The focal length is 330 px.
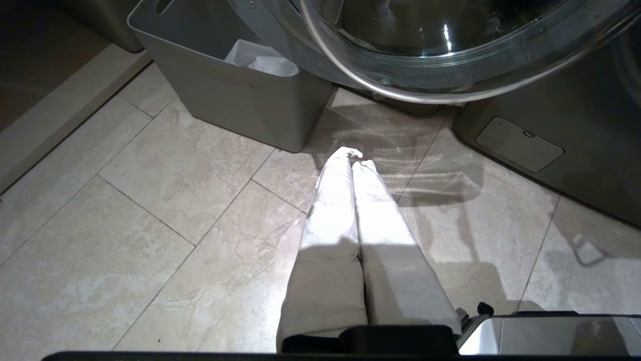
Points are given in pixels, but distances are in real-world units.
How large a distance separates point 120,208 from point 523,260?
980 millimetres

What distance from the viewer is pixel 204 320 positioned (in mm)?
699

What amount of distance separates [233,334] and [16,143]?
73.4 cm

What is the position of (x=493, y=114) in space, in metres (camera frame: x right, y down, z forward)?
(0.387, -0.152, 0.733)

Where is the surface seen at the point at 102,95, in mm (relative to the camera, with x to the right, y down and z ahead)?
(-604, -239, 909)

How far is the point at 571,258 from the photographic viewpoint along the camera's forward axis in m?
0.781

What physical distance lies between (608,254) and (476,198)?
31.6 cm

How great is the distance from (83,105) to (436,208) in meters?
0.970

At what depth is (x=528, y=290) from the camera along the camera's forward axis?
75.2 centimetres

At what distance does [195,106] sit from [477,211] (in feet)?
2.502

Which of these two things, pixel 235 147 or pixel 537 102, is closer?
pixel 537 102

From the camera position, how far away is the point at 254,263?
750mm

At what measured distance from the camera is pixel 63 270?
744mm

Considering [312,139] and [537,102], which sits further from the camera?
[312,139]

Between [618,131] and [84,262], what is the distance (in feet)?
3.706

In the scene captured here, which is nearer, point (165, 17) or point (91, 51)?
point (165, 17)

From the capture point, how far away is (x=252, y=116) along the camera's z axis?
2.482 ft

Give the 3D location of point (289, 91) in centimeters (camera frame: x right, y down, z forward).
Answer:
(-5.8, -17.2, 62.4)

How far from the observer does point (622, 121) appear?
0.579 meters

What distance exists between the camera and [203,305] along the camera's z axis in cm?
71.1

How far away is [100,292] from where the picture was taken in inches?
28.50
